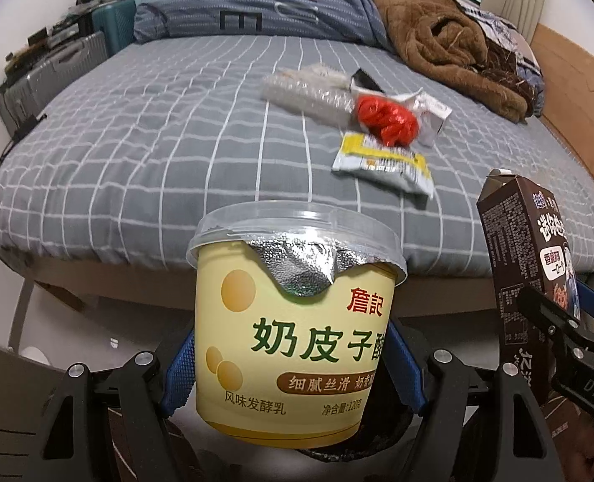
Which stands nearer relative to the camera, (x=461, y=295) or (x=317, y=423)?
(x=317, y=423)

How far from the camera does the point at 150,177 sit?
0.763 feet

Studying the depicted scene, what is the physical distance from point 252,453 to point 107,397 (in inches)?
25.11

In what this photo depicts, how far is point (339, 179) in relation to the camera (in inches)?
9.84

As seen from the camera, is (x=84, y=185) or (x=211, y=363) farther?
(x=84, y=185)

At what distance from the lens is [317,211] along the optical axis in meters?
0.07

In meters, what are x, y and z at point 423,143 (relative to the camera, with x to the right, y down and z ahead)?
(0.182, -0.141, 0.320)

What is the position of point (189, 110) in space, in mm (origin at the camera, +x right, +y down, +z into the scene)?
(-144, -176, 292)

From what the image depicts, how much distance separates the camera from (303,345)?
6.2 cm

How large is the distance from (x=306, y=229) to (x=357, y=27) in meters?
1.00

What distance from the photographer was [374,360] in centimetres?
7.4

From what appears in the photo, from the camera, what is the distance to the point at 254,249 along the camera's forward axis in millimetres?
67

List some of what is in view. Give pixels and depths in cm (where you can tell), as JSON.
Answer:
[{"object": "yellow yogurt cup", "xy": [294, 337], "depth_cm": 6.2}, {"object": "red wrapper", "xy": [386, 120], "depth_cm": 25.9}, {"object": "box", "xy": [528, 254]}, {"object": "yellow-white packet", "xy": [382, 166], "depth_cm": 24.1}]

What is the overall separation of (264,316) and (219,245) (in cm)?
2.5

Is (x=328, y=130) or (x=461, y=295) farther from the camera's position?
(x=461, y=295)

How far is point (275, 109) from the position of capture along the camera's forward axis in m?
0.32

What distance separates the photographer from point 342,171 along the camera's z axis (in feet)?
0.83
